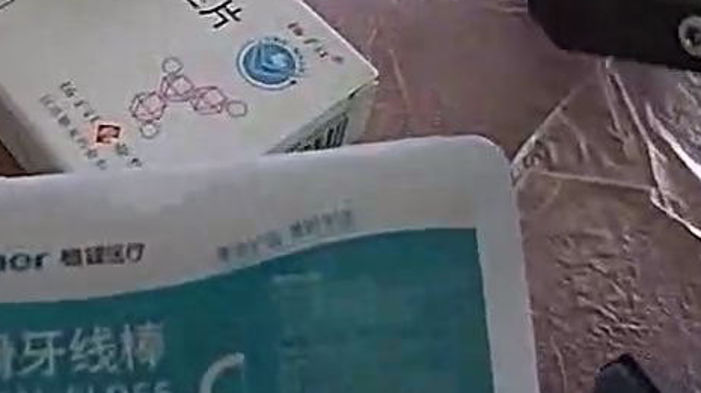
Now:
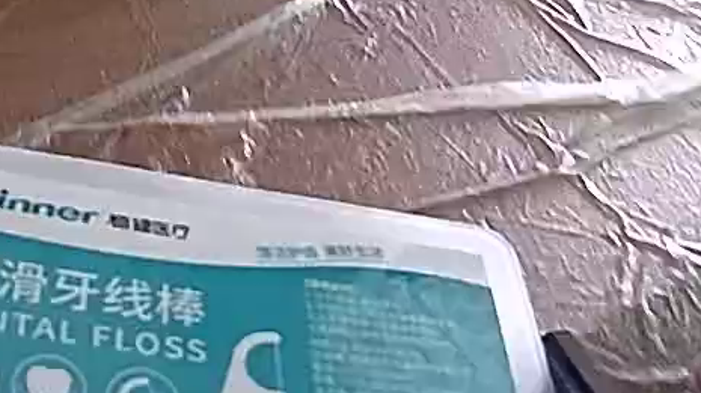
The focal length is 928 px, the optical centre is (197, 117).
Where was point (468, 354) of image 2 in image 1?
moved
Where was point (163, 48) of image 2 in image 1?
out of view
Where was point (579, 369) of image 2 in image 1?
on the gripper
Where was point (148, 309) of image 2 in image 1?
moved
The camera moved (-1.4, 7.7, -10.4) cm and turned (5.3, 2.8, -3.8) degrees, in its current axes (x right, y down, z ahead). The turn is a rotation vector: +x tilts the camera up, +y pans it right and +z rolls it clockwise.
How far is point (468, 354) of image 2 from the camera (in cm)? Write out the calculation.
Same point in image 1: it moved, so can't triangulate
Depth: about 9.9 cm
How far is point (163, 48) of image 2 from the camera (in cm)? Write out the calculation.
Same point in image 1: out of view, so can't triangulate
Depth: about 22.0 cm
